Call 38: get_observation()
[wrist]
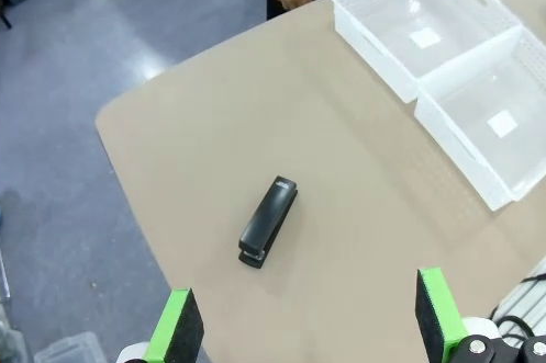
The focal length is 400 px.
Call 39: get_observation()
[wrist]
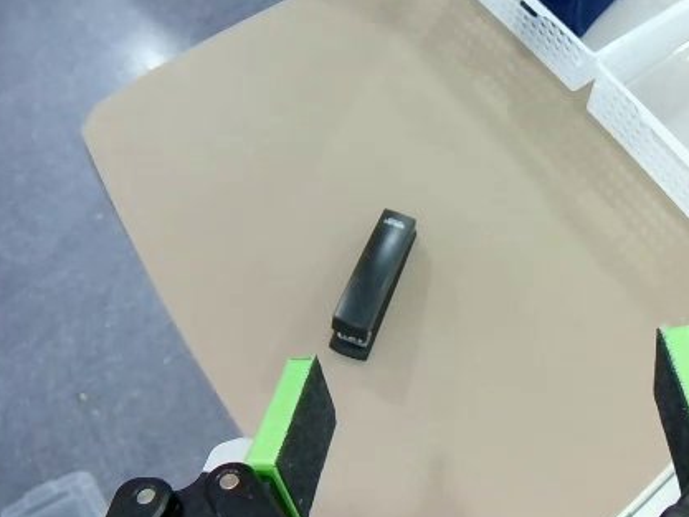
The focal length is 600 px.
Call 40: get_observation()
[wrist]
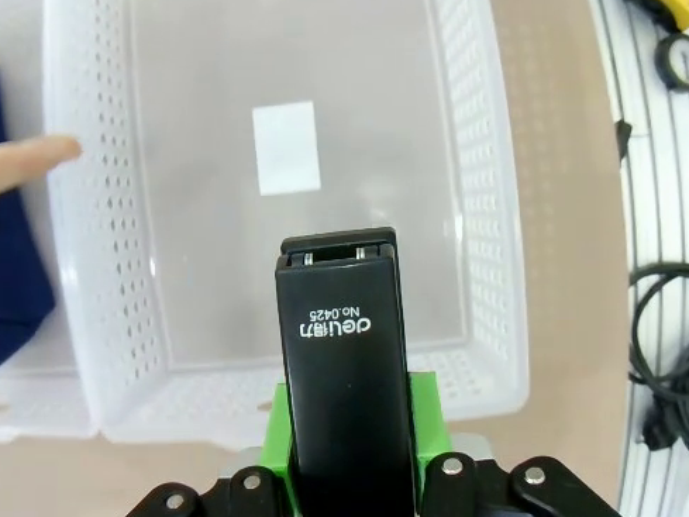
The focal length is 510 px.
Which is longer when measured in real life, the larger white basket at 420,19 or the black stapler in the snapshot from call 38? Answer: The larger white basket
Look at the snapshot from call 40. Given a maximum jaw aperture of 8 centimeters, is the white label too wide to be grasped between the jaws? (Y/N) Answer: N
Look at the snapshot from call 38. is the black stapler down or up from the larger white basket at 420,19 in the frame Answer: Down
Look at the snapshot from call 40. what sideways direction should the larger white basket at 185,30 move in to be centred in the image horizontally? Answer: Right
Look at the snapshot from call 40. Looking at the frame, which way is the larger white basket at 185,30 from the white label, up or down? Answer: Up
